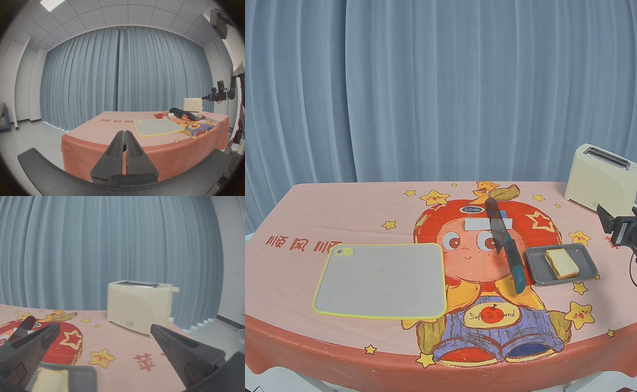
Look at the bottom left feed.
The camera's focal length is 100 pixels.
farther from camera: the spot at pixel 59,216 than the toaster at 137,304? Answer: Yes.
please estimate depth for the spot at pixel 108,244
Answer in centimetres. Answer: 85.5 centimetres.
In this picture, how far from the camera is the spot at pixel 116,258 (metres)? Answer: 0.909 metres.
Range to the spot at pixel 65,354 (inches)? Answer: 8.1 inches.
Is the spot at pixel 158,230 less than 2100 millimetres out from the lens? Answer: Yes.
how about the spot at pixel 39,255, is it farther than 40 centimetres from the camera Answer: Yes.
